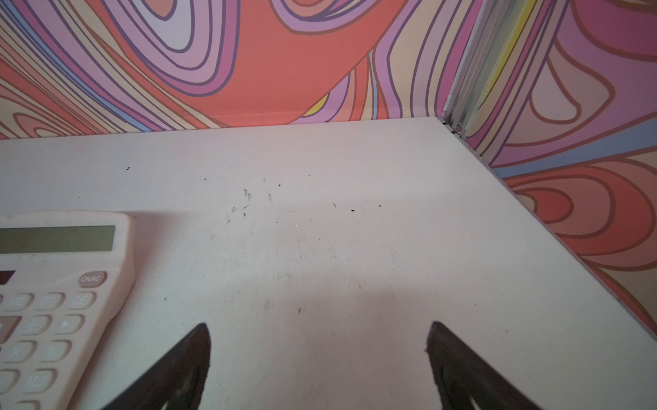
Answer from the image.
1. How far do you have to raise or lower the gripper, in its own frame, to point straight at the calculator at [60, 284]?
1.3 in down
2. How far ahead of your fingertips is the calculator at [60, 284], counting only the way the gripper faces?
roughly 2.4 in
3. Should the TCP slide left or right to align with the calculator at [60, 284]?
left
